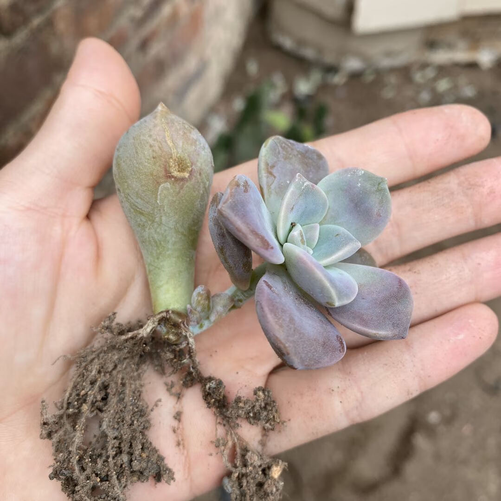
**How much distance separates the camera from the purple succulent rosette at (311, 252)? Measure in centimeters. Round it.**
Somewhere near 20 centimeters.

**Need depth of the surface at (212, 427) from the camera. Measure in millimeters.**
About 219 millimeters.

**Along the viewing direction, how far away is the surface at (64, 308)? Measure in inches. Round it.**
About 9 inches from the camera.

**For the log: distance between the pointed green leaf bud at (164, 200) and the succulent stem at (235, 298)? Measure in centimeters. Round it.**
Best guess: 3 centimeters.

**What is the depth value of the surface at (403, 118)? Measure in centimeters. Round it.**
Depth: 26 centimeters.

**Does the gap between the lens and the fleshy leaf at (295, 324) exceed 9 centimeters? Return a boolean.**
True

